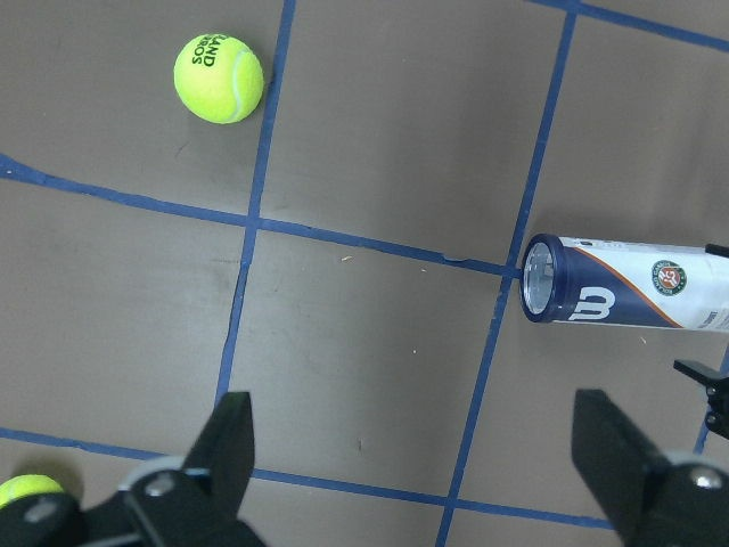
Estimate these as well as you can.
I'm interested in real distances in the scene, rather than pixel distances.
The spot at (407, 466) lies at a distance from the spot at (204, 87) of about 383 mm.
The image puts the spot at (63, 293) at a depth of 468 mm.
The distance from the camera to the spot at (253, 323) is 484 mm.
The spot at (101, 168) lies at a distance from the spot at (63, 293) of about 116 mm.
The distance between the lens and the spot at (407, 466) is 519 mm.
The camera sees the spot at (204, 87) at a depth of 391 mm.
Along the optical axis, the spot at (385, 499) is offset behind the spot at (101, 168) by 70 mm.
